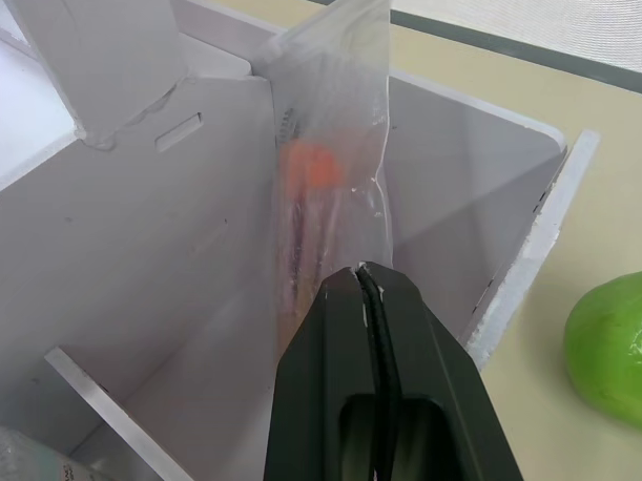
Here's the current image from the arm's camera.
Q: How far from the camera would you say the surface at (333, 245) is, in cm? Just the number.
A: 12.8
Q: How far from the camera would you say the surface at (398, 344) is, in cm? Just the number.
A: 6.4
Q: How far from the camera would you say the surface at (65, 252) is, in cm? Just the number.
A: 12.5
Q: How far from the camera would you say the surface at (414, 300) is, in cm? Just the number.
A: 7.4
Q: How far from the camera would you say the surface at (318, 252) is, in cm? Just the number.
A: 13.1
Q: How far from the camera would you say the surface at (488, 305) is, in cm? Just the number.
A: 9.2
